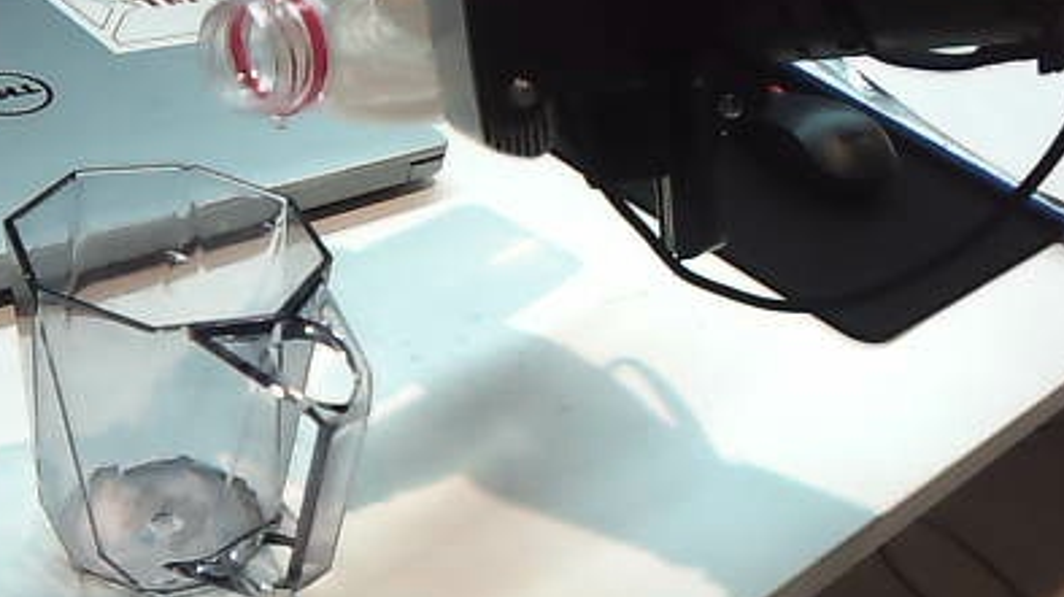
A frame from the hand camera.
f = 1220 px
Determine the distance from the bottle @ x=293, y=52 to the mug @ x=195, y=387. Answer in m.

0.099

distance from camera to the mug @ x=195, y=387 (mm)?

303

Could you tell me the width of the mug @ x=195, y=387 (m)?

0.088

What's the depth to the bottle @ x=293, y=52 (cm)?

33.3

